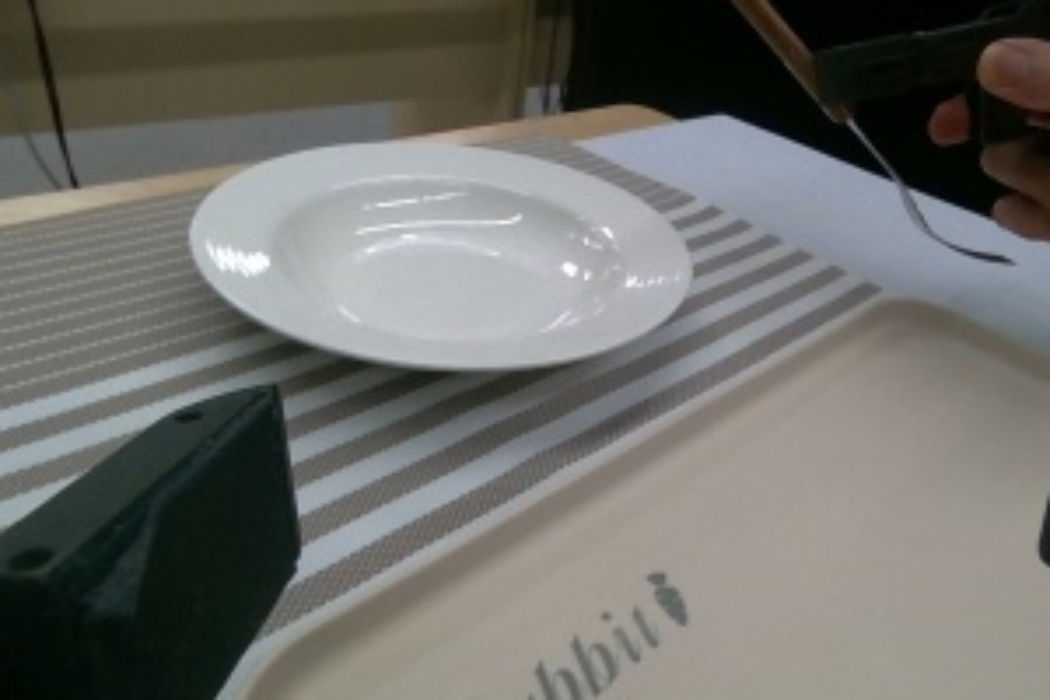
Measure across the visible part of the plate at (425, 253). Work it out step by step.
True size ≈ 20.4 cm
Edges: (197, 257), (687, 257)
Size in pixels = 687 - 197 = 490 px
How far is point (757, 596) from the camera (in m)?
0.237
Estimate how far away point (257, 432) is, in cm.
8.2
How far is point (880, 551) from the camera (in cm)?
26.1
